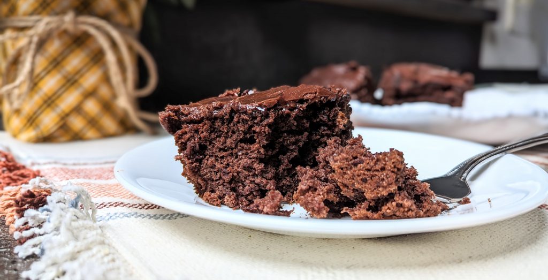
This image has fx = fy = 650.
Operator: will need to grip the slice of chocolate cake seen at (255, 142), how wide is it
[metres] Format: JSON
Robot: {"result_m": 0.07}
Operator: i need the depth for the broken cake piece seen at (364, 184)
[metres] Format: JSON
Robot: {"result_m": 0.22}
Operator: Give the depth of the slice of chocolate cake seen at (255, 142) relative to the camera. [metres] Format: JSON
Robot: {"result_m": 0.24}
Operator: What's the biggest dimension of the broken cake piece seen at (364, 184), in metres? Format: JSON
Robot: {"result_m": 0.05}
